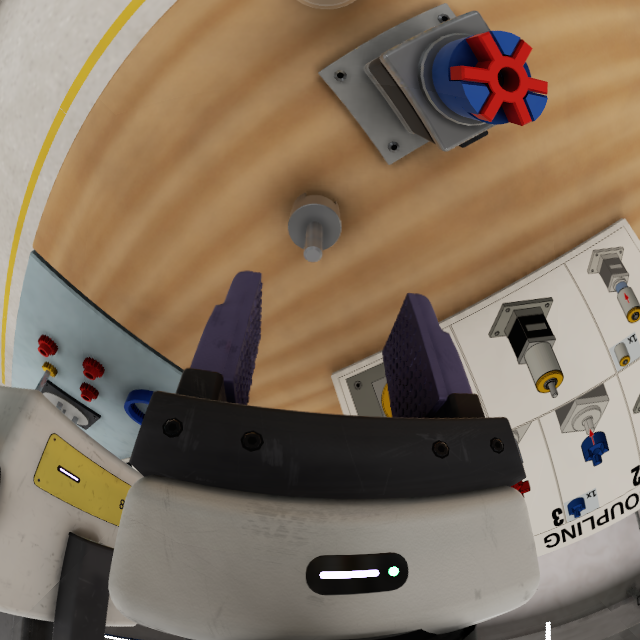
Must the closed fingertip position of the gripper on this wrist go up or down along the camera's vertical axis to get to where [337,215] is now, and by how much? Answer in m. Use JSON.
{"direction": "up", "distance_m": 0.074}

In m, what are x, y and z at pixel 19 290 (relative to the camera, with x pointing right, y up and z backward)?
(-1.935, 0.190, -1.261)

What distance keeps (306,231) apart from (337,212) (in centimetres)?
2.9

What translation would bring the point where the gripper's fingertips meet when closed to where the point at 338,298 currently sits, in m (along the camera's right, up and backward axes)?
(0.015, 0.020, -0.172)

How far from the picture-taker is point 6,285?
122.7 centimetres

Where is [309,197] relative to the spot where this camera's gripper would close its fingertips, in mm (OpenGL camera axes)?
(-12, 91, -85)

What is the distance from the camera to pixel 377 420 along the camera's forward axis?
0.067m

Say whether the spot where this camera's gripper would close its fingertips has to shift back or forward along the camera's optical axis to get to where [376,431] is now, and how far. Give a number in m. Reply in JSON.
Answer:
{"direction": "back", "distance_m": 0.066}

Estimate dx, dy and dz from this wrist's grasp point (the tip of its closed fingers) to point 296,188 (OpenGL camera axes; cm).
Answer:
(-2.3, 10.4, -9.6)

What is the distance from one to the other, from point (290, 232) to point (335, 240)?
0.035 m

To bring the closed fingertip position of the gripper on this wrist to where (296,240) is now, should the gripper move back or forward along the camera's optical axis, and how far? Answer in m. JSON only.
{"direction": "forward", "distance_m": 0.093}

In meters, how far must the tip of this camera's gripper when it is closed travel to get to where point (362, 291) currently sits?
0.172

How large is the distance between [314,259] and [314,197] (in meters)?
0.059

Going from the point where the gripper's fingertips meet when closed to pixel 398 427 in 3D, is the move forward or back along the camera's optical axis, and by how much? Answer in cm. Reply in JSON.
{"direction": "back", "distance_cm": 6.5}

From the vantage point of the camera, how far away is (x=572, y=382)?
0.227 metres

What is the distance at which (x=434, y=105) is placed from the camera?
108 millimetres

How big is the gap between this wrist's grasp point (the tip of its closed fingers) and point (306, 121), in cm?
15.6

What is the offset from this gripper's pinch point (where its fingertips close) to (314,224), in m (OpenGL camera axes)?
(-0.008, 0.067, -0.079)

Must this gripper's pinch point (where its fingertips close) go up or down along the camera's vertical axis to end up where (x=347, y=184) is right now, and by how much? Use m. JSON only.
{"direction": "up", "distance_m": 0.106}

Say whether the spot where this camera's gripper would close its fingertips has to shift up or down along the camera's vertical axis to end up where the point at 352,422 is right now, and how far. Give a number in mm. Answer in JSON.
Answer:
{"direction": "down", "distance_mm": 25}
